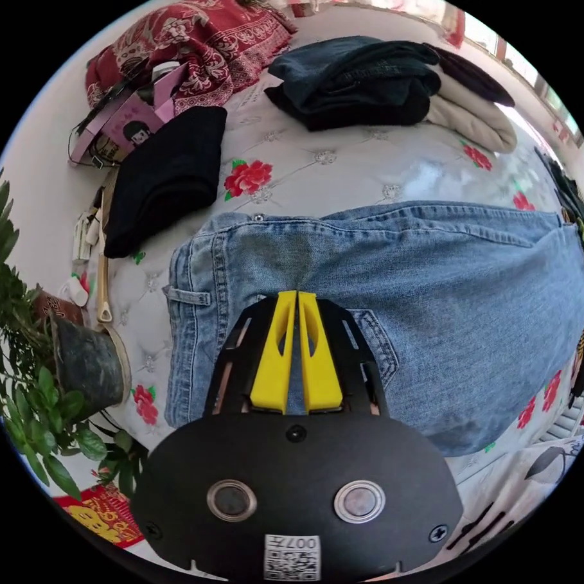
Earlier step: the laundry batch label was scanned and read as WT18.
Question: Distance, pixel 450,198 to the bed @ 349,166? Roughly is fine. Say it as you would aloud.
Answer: Fifteen centimetres.

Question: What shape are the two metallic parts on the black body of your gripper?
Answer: They are round.

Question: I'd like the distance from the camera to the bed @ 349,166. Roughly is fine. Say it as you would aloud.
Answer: Twenty-one centimetres.

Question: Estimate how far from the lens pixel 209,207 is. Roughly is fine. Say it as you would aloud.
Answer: Twenty-four centimetres.

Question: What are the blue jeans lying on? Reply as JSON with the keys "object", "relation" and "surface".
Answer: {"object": "blue jeans", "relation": "on", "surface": "white sheet with red flowers"}

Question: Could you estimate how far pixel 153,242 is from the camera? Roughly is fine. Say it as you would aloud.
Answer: Twenty-six centimetres.

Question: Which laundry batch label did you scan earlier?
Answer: WT18

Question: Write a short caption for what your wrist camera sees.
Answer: Gripper over clothes on a bed

